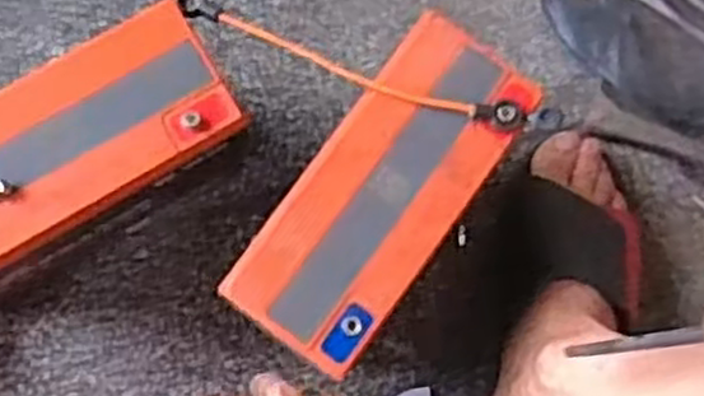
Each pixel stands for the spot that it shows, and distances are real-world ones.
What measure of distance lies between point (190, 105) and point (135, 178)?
46 millimetres

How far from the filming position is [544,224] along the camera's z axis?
636 mm

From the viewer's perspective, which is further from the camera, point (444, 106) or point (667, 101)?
point (667, 101)

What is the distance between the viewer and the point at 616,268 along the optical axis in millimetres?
619

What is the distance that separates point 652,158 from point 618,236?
93 mm

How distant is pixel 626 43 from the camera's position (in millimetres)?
671

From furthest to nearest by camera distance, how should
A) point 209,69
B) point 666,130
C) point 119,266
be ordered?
point 666,130
point 119,266
point 209,69

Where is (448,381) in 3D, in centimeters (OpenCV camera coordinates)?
(6.5, 12.5, 64.2)

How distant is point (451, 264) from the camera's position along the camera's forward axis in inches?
25.87

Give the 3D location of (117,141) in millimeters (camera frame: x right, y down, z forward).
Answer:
(-116, -28, 454)

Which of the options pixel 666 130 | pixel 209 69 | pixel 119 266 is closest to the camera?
pixel 209 69

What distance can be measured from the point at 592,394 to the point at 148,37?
29.5 cm

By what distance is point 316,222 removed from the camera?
0.467 metres

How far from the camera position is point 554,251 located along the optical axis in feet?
2.073

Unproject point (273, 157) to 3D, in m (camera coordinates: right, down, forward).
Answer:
(-0.054, -0.028, 0.638)

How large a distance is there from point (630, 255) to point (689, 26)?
0.177 m

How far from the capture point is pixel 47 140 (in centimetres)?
45.8

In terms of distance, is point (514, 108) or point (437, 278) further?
point (437, 278)

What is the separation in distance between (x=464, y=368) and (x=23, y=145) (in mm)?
335

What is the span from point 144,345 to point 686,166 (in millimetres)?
399

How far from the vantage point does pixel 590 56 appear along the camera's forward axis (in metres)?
0.669

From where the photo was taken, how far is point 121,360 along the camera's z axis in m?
0.604
